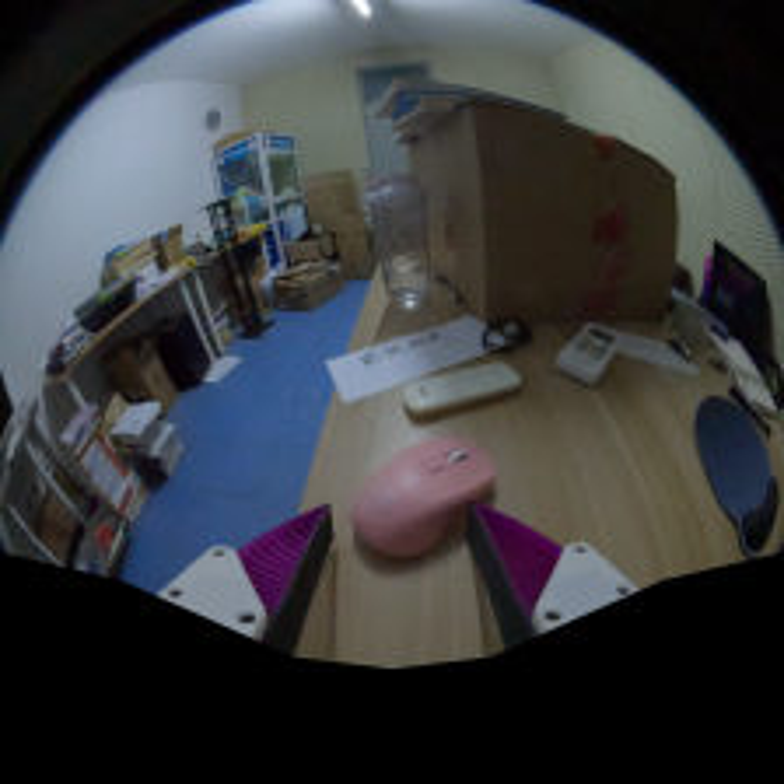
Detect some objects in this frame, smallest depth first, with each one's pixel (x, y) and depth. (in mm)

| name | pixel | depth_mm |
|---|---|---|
| pink computer mouse | [418, 498] | 182 |
| white remote control | [491, 379] | 298 |
| large cardboard box | [533, 215] | 301 |
| white calculator | [589, 355] | 304 |
| white paper sheet | [355, 376] | 356 |
| clear plastic bottle | [397, 208] | 380 |
| large cardboard box | [169, 246] | 1595 |
| large cardboard box | [309, 285] | 2403 |
| large cardboard box | [327, 194] | 2577 |
| large cardboard box | [316, 246] | 2696 |
| large cardboard box | [351, 232] | 2759 |

